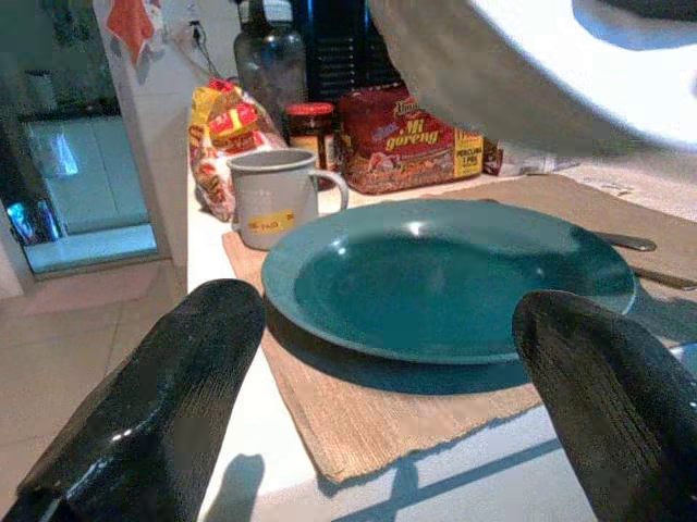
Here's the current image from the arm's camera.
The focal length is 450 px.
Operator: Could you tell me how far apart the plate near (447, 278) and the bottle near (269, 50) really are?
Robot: approx. 39.7 centimeters
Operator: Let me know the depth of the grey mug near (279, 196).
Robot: approx. 38.7 centimeters
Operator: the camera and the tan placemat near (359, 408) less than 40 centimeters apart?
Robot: yes
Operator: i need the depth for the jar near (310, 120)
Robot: approx. 54.5 centimeters
